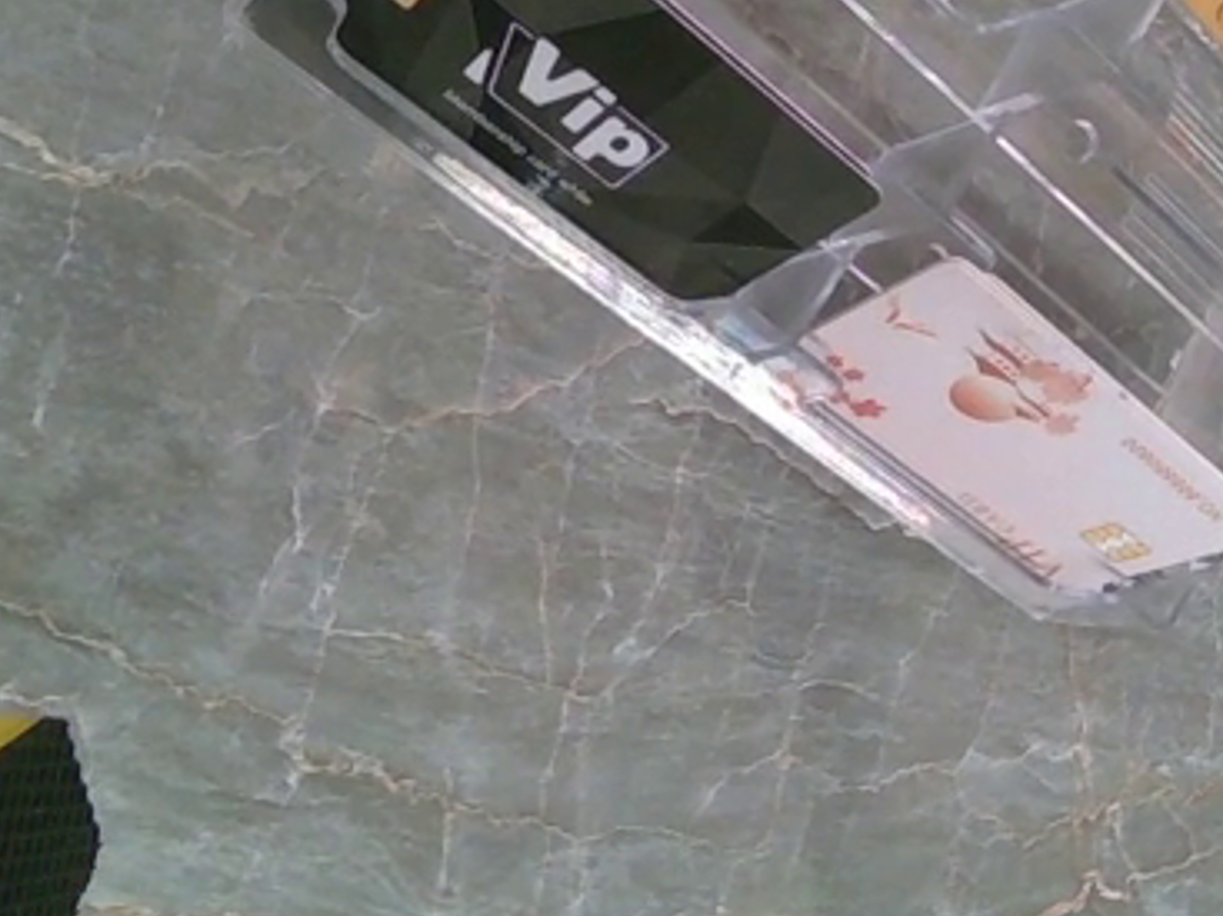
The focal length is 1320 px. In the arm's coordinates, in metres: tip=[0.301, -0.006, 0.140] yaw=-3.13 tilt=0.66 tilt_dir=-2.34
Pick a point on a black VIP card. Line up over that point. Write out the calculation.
Black VIP card: pixel (491, 11)
Going straight down, the gripper lands at: (341, 516)
Gap right in the image ≈ 0.015 m
Gap up in the image ≈ 0.076 m
Image right, in the arm's axes = (cos(yaw), sin(yaw)) = (cos(-3.13), sin(-3.13)) = (-1.000, -0.012)
Image up, in the arm's axes = (-sin(yaw), cos(yaw)) = (0.012, -1.000)
Move = gap right · image right + gap up · image up = 0.015 · (-1.000, -0.012) + 0.076 · (0.012, -1.000) = (-0.014, -0.076) m
New position = tip + move = (0.301, -0.006) + (-0.014, -0.076) = (0.287, -0.082) m
Length of the move = √((-0.014)² + (-0.076)²) = 0.077 m
Lined up already (within 0.02 m)? 0.077 ≥ 0.02, so no
